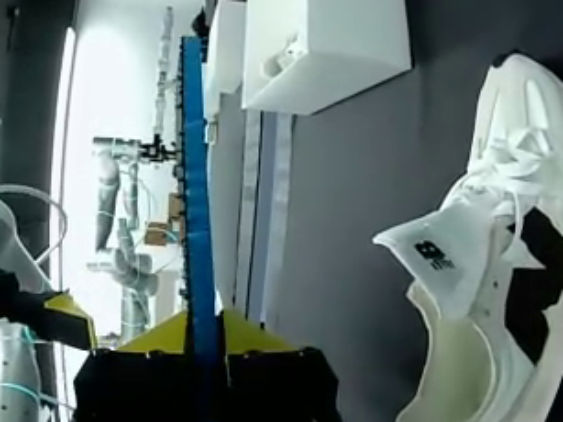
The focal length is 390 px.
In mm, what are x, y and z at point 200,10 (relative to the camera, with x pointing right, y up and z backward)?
(-966, 2580, -4397)

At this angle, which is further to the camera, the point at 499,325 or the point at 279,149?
the point at 279,149

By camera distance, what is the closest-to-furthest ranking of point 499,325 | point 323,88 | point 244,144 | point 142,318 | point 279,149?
point 499,325, point 323,88, point 279,149, point 244,144, point 142,318

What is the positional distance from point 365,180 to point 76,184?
4703 millimetres

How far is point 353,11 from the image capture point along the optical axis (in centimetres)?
40.1

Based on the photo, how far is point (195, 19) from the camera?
426.8cm

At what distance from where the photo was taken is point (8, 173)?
404.3cm

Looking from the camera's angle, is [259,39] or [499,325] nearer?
[499,325]

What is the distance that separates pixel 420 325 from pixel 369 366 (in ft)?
0.437

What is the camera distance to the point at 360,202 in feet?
1.879

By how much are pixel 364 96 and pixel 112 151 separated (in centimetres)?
130.9

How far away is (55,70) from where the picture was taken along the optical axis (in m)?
4.054

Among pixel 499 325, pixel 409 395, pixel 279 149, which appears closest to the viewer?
pixel 499 325

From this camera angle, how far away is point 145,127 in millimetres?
4491

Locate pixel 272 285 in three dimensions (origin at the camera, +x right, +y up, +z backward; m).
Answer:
(-0.020, -0.194, -0.998)

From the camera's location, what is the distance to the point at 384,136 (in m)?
0.506

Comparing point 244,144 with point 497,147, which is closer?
point 497,147

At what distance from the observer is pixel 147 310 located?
1.859 metres

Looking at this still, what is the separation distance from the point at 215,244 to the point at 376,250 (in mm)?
1726

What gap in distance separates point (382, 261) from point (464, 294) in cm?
31.0

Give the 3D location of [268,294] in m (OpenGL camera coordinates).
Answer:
(-0.030, -0.227, -1.037)

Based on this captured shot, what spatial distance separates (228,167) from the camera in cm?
181.7

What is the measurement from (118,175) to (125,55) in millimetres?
3512
